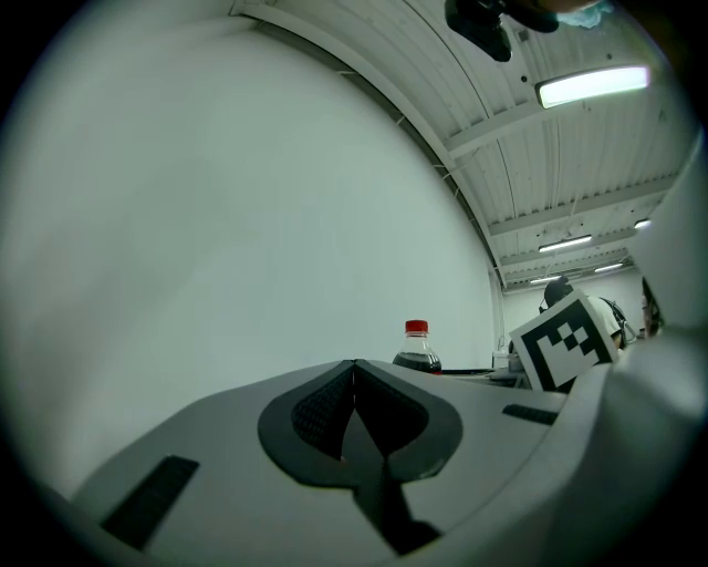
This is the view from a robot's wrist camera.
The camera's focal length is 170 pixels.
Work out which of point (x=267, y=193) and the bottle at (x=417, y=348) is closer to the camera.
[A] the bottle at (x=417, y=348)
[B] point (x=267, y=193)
A
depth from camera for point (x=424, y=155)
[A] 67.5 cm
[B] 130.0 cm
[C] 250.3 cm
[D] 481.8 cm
B
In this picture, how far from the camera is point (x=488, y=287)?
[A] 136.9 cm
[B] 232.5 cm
B
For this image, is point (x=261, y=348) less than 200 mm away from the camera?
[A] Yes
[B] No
B
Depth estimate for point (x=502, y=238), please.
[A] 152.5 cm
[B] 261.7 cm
B
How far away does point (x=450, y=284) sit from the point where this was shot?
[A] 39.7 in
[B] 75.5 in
A
